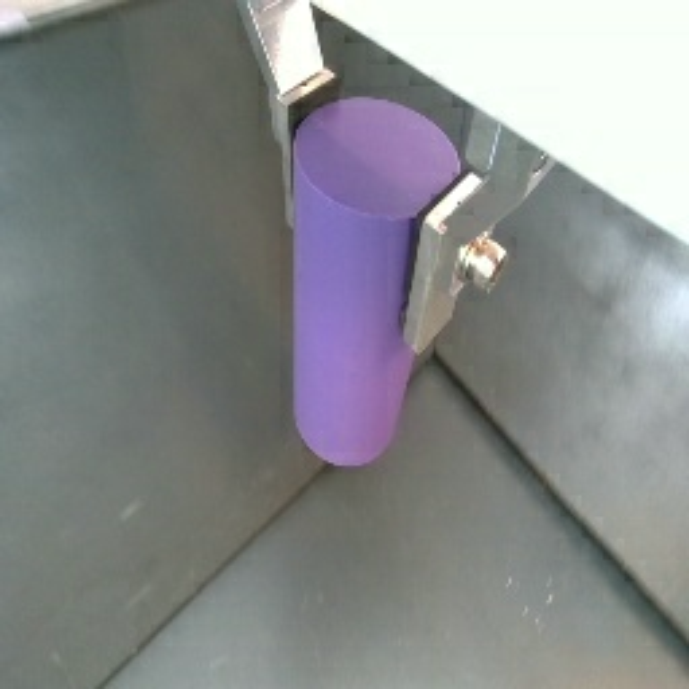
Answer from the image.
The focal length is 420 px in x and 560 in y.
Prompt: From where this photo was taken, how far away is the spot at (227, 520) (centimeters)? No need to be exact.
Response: 23 cm

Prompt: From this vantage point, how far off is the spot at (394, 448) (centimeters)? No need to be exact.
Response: 28 cm

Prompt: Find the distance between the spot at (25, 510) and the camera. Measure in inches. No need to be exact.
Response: 7 in

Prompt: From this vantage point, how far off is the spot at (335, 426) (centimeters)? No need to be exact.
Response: 17 cm

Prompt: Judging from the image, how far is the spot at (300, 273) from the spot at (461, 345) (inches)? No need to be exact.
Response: 7 in

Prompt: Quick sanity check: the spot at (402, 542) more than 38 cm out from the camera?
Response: no

